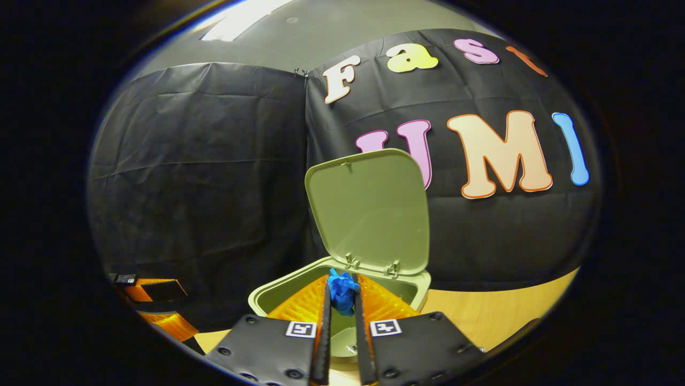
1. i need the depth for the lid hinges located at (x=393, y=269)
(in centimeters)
21.4
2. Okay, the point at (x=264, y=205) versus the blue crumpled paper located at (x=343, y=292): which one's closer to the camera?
blue crumpled paper located at (x=343, y=292)
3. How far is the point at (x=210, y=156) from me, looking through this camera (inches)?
28.5
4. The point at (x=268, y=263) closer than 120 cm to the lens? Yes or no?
Yes
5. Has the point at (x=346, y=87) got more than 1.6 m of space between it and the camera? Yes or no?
No
